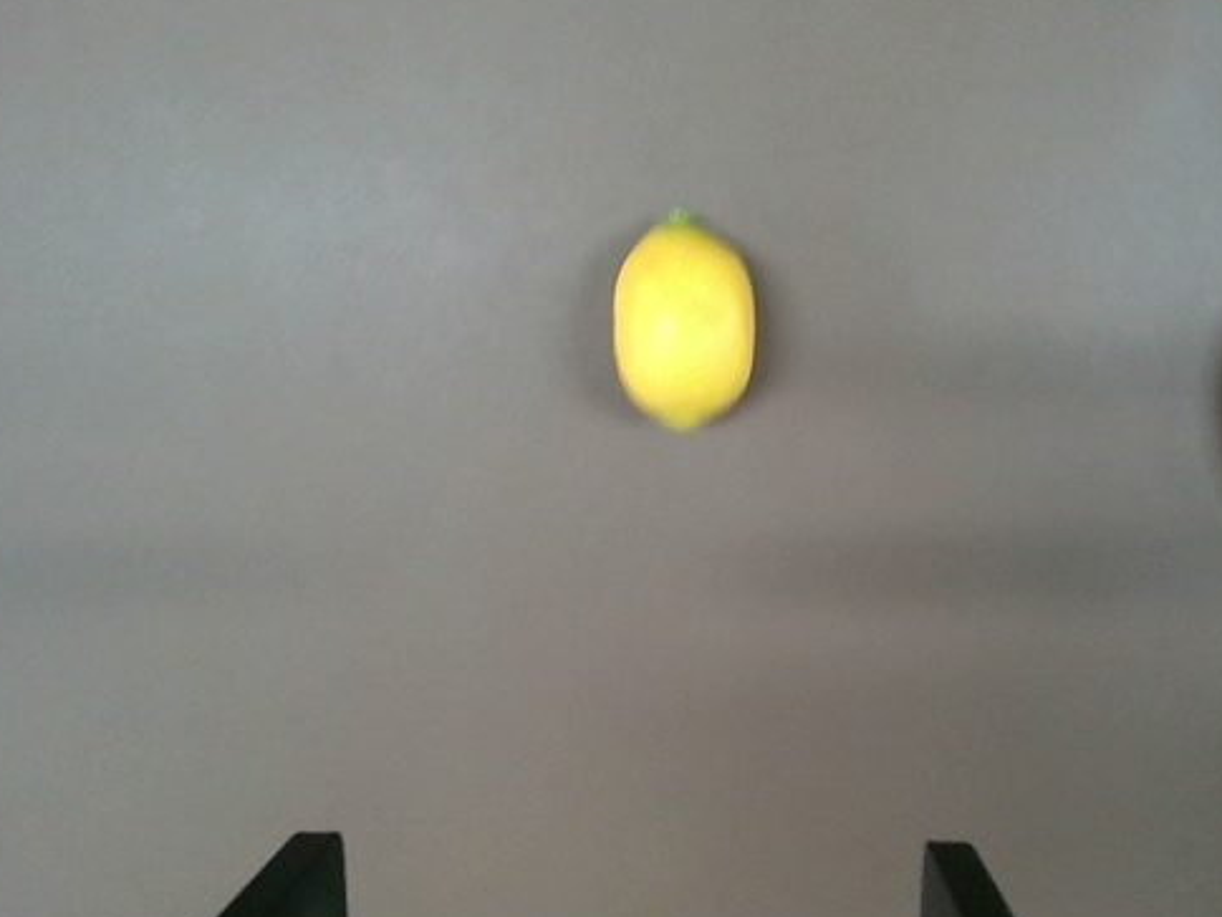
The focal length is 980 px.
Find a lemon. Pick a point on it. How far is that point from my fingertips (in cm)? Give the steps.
Where the fingertips would meet: pixel (635, 888), depth ≈ 16.4 cm
Lemon: pixel (685, 304), depth ≈ 40.8 cm
Ahead = object depth - fingertip depth = 40.8 - 16.4 = 24.4 cm
Right of the fingertips ≈ 0.5 cm
Down from the fingertips ≈ -15.2 cm
Distance = sqrt(ahead^2 + right^2 + down^2) = sqrt(24.4^2 + 0.5^2 + (-15.2)^2) = 28.8 cm
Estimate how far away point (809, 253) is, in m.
0.46
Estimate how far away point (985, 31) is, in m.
0.44
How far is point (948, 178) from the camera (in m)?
0.45
